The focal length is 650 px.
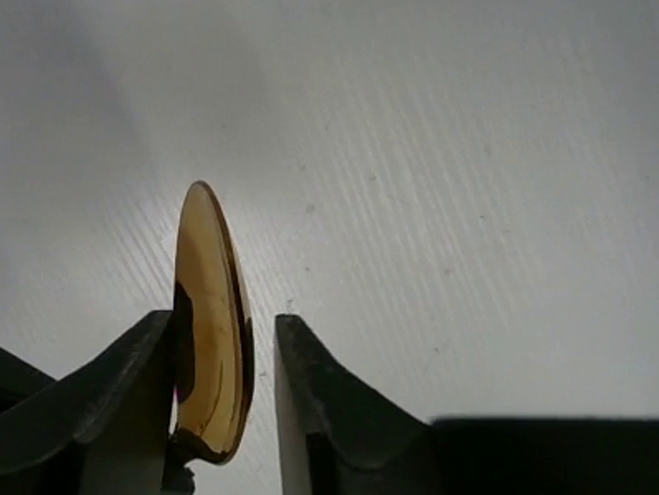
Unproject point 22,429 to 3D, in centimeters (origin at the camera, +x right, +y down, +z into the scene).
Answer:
(-3.8, 2.3, 7.5)

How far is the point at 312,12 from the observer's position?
22.7cm

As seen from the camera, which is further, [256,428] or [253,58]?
[256,428]

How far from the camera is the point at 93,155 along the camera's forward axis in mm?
241

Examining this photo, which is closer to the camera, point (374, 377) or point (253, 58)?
point (253, 58)

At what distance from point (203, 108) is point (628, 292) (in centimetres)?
18.0

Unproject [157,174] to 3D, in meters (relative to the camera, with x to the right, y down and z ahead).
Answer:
(-0.067, -0.029, 0.245)

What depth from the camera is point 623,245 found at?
0.858ft

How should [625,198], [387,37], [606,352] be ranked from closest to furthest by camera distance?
[387,37] < [625,198] < [606,352]

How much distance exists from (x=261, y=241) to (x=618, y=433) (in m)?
0.224

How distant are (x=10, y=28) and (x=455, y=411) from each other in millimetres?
236

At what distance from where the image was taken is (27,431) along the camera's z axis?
0.245 ft

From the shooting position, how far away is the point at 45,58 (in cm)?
22.8

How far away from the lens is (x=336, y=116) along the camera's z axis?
0.240 meters

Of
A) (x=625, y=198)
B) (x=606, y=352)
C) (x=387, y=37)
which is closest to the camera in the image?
(x=387, y=37)

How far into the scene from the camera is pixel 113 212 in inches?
9.82

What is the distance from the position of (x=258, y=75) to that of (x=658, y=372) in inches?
7.95

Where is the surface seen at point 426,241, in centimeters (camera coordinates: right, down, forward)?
(3.7, -0.2, 25.8)

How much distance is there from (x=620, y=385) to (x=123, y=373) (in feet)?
0.792

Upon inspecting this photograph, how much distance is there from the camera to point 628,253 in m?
0.263

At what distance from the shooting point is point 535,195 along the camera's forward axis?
9.97 inches

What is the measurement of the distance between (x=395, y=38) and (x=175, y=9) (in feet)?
0.257

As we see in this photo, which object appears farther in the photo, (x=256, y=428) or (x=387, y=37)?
(x=256, y=428)
